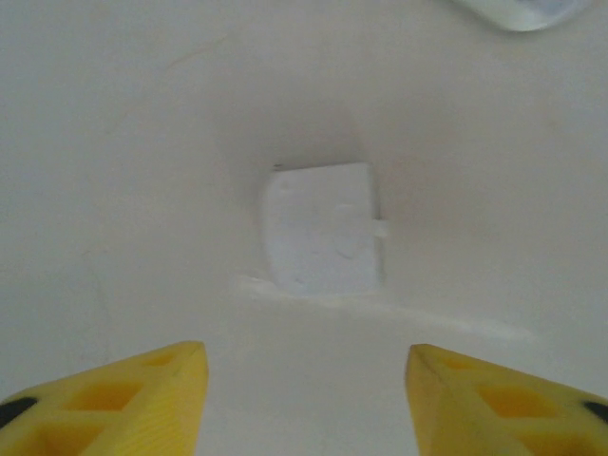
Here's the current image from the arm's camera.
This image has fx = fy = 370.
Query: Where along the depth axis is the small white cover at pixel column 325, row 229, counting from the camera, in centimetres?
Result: 13.9 cm.
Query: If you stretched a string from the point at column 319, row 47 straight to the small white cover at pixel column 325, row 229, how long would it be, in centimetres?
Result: 6.3 cm.
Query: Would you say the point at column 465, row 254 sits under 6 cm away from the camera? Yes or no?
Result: No.
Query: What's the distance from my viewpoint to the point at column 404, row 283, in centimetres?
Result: 13.8 cm.
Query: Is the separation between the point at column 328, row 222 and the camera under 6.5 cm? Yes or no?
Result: No.
